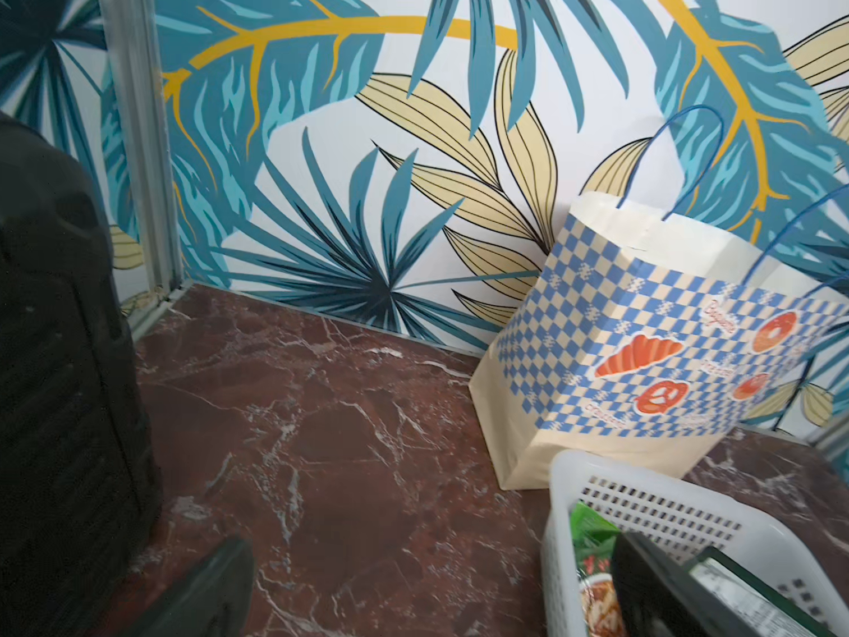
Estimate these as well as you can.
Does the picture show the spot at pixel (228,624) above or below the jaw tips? below
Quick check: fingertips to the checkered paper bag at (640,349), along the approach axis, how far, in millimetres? 219mm
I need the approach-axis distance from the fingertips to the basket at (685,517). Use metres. 0.193m
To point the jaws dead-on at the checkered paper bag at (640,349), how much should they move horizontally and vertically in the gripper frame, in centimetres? right: 17.7cm, then down: 6.7cm
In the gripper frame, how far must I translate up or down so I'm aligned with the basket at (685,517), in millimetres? down: 230mm
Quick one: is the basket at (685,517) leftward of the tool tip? no
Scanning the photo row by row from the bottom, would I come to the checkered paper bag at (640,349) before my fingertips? no
